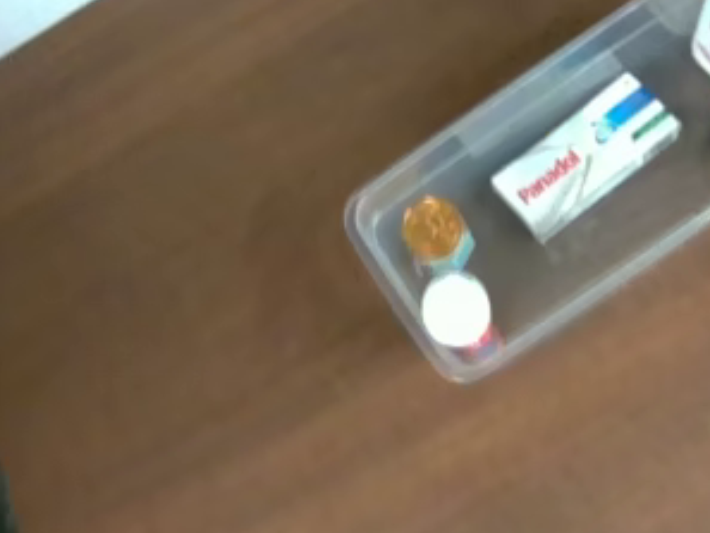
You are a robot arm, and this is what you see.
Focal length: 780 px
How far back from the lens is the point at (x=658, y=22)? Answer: 48.5 centimeters
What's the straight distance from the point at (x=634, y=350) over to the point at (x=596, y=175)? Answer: 11.7 centimeters
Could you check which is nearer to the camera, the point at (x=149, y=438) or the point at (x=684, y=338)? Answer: the point at (x=684, y=338)
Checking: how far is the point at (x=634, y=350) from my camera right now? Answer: 50.4 centimeters
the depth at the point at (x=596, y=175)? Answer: 50.6 centimeters
